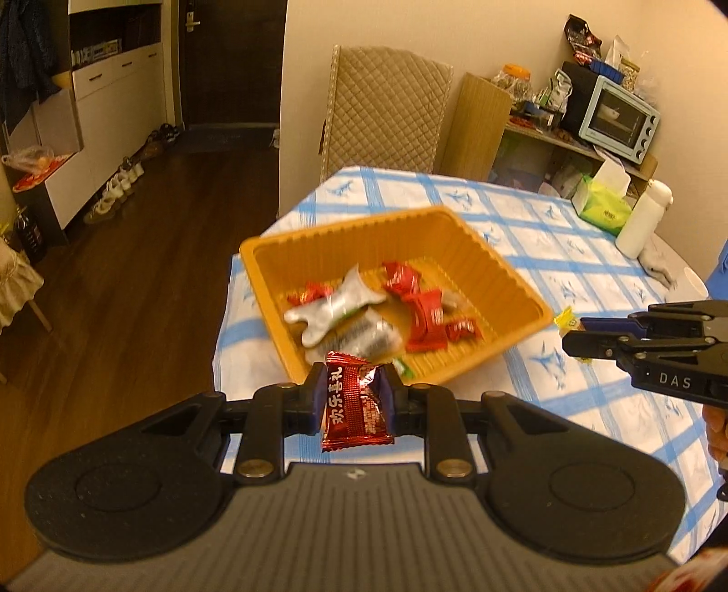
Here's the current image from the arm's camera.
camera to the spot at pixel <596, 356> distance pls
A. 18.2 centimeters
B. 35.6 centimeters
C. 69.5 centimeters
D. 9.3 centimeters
A
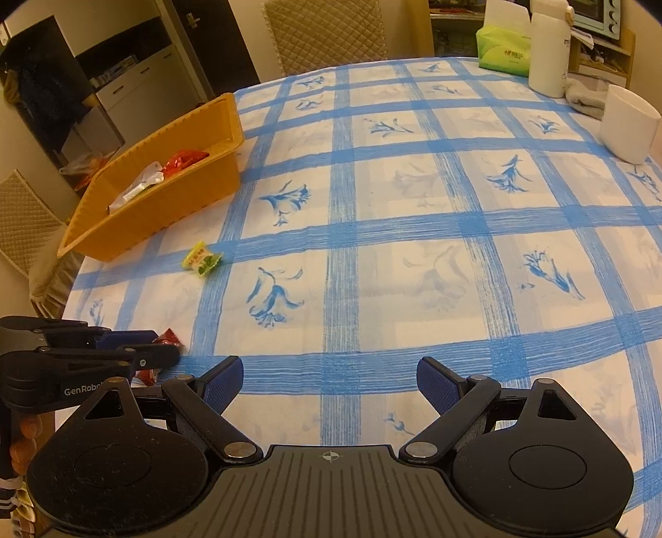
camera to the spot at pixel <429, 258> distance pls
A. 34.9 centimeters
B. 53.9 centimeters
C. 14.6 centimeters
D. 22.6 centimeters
D
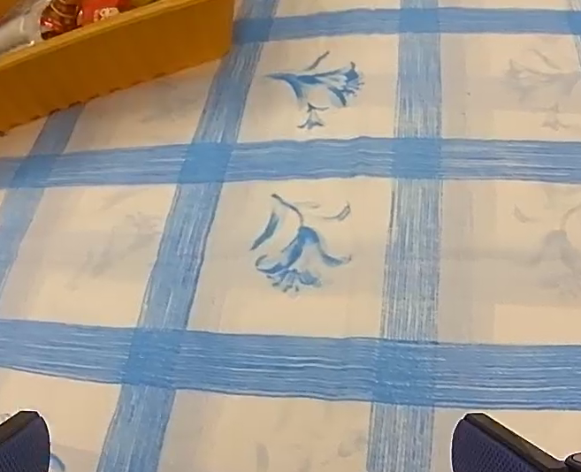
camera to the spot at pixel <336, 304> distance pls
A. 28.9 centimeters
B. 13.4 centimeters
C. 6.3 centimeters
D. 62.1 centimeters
A
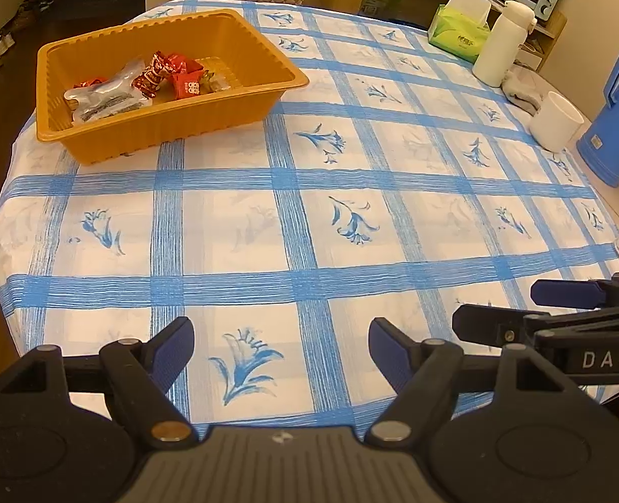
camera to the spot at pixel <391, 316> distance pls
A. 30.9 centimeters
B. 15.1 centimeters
A
